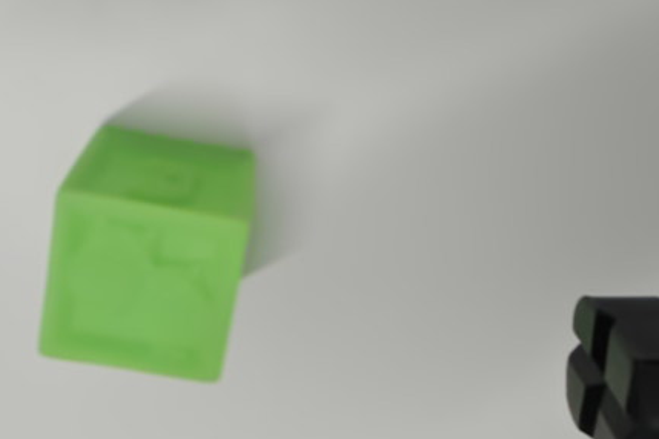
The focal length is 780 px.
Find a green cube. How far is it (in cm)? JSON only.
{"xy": [152, 207], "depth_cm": 22.1}
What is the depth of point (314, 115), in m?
0.266
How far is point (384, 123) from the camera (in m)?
0.266
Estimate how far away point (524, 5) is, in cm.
25.3
